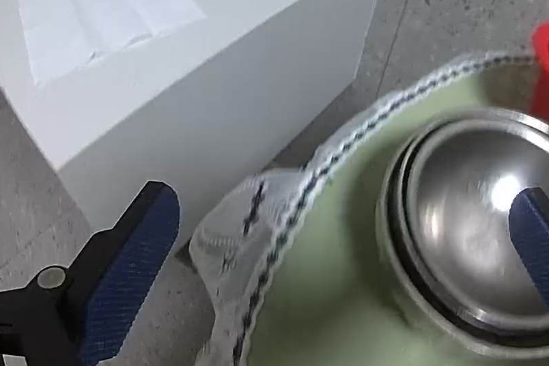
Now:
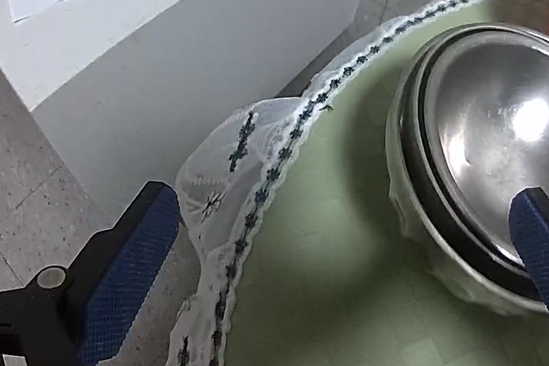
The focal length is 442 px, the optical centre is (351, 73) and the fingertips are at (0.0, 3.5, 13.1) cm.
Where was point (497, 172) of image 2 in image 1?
[475, 238]
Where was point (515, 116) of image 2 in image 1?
[492, 190]
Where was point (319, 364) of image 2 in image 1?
out of view
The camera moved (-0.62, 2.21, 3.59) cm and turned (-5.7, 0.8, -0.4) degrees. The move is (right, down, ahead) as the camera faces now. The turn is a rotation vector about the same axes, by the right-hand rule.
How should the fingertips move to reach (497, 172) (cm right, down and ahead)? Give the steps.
Match in image 1: (475, 238)
Lens distortion: large, but it has little effect on this depth
Corrected for the turn = (475, 238) rotated by (5.7, -0.8, 0.4) degrees = (464, 190)
Shift in x = 464 - 497 = -33 px
Pixels from centre = 464 - 351 = 113 px
Depth = (focal length × move right - pixels from centre × move ahead) / shift = (442 × (-0.62) - 113 × 3.59) / (-33) = (-274.04 - 405.67) / (-33) = -679.71 / (-33) = 20.6 cm
Right of the camera ≈ 7.2 cm
Down from the camera ≈ 4.9 cm
From the fingertips = (right, down, depth) - fingertips = (7.2, 4.9, 20.6) - (0.0, 3.5, 13.1) = (7.2, 1.4, 7.5) cm
Would closing now pinch that exact spot? no
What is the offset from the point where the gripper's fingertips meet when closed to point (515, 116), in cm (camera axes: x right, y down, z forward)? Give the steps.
Match in image 1: (492, 190)
Lens distortion: large, but it has little effect on this depth
Corrected for the turn = (492, 190) rotated by (5.7, -0.8, 0.4) degrees = (482, 145)
Shift in x = 482 - 515 = -33 px
Pixels from centre = 482 - 351 = 131 px
Depth = (focal length × move right - pixels from centre × move ahead) / shift = (442 × (-0.62) - 131 × 3.59) / (-33) = (-274.04 - 470.29) / (-33) = -744.33 / (-33) = 22.6 cm
Right of the camera ≈ 8.8 cm
Down from the camera ≈ 2.3 cm
From the fingertips = (right, down, depth) - fingertips = (8.8, 2.3, 22.6) - (0.0, 3.5, 13.1) = (8.8, -1.2, 9.5) cm
Would closing now pinch that exact spot? no
